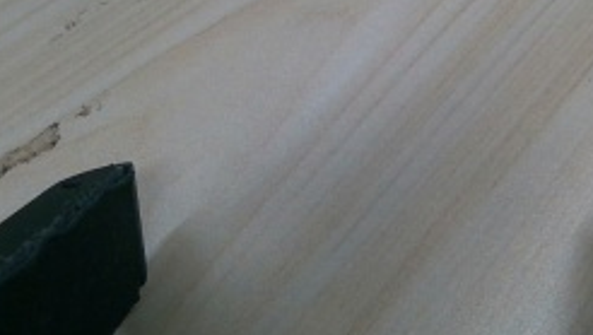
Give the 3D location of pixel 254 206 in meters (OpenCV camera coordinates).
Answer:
(-0.008, 0.008, 0.106)

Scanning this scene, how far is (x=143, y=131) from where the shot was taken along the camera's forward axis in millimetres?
116

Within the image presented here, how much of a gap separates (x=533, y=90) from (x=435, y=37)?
0.026 m

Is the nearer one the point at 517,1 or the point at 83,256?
the point at 83,256

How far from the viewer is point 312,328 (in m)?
0.095

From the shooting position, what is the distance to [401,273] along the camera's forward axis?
0.098m

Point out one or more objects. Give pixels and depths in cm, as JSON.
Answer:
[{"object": "table", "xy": [382, 39], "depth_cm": 12.0}]

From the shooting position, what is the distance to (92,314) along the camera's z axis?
0.076 meters

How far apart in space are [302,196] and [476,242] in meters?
0.035

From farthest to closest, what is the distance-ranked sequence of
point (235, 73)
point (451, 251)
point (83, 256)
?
point (235, 73) > point (451, 251) > point (83, 256)

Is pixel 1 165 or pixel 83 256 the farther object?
pixel 1 165

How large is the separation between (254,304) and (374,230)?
27mm

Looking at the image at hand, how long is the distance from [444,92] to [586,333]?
2.18 inches

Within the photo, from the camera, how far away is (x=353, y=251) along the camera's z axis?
100 millimetres

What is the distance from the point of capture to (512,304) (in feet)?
0.307

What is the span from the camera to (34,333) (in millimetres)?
65

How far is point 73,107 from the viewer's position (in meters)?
0.120

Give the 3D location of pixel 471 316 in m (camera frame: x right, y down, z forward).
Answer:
(0.032, 0.027, 0.093)
